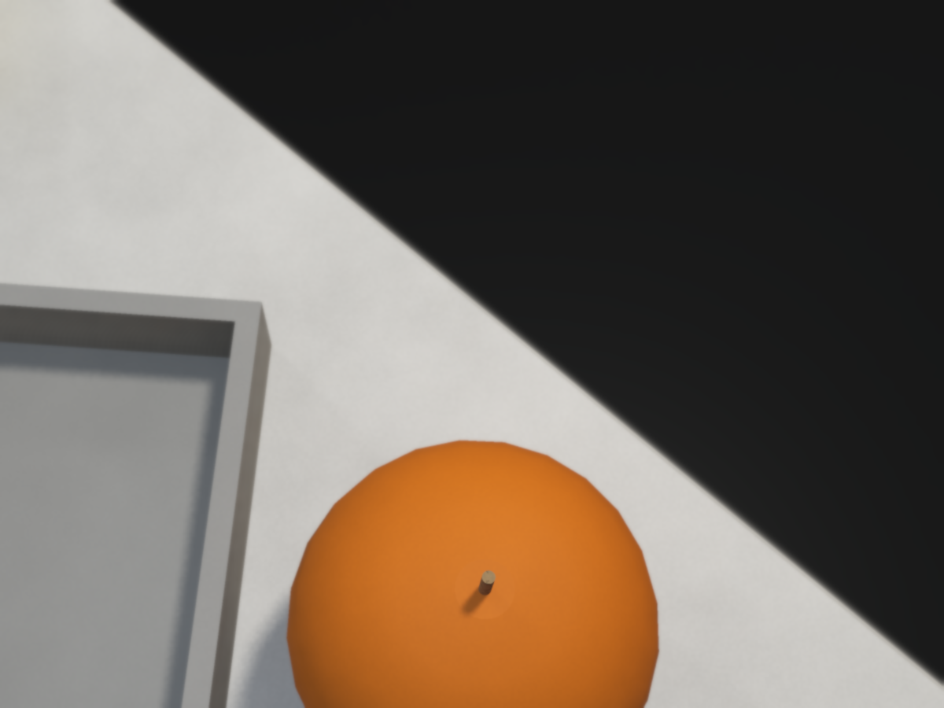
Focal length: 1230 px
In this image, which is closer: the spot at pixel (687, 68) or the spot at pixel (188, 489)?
The spot at pixel (188, 489).

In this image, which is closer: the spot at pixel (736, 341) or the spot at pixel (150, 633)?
The spot at pixel (150, 633).

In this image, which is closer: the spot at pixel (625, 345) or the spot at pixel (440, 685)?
The spot at pixel (440, 685).

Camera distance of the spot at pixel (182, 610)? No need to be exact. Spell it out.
Three hundred three millimetres.

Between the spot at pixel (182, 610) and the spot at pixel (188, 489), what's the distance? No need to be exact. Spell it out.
Thirty-one millimetres.

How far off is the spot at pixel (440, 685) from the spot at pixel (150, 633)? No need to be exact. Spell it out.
Ninety-nine millimetres.

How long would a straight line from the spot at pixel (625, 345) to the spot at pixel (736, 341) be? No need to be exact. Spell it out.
One hundred nineteen millimetres.

